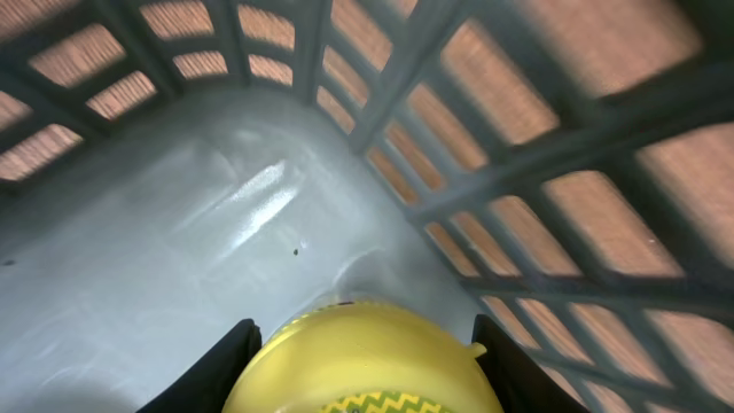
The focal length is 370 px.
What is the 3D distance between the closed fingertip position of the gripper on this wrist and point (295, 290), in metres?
0.066

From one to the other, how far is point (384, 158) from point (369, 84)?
3.2 cm

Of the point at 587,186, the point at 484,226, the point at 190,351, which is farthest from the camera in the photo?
the point at 190,351

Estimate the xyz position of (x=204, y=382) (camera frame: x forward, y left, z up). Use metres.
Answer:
(0.064, 0.028, -0.030)

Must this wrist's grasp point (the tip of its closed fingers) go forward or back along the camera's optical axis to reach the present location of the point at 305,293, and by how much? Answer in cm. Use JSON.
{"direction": "forward", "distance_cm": 5.9}

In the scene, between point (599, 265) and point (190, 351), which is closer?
point (599, 265)

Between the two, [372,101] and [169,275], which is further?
[169,275]

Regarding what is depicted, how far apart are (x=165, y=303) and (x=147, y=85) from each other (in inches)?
3.24

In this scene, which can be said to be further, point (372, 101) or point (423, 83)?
point (372, 101)

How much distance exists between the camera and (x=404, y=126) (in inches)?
4.28

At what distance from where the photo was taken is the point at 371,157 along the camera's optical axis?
0.142m

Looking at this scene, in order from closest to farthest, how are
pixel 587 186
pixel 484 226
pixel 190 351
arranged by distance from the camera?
pixel 587 186 < pixel 484 226 < pixel 190 351

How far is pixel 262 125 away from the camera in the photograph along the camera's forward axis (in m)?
0.155

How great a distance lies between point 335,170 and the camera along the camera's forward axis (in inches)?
6.26

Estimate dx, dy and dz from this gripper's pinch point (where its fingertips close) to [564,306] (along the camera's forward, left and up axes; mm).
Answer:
(10, -57, 5)

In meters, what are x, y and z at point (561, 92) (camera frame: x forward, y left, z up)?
(0.062, -0.032, 0.019)

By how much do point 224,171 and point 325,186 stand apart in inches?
1.65

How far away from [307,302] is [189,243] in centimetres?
5.3

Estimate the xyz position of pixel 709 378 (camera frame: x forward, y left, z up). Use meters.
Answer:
(0.080, -0.074, -0.037)

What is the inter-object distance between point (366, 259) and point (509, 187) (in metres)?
0.083

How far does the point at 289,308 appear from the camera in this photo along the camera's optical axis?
153 millimetres

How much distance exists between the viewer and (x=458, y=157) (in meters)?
0.098

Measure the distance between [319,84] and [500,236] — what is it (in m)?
0.080

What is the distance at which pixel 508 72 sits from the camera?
0.068 m

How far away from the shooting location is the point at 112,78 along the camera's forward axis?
119 mm

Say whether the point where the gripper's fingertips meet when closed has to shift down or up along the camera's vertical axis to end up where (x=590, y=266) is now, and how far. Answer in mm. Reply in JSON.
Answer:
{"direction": "up", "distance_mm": 20}

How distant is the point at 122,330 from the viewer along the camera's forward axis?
5.58 inches
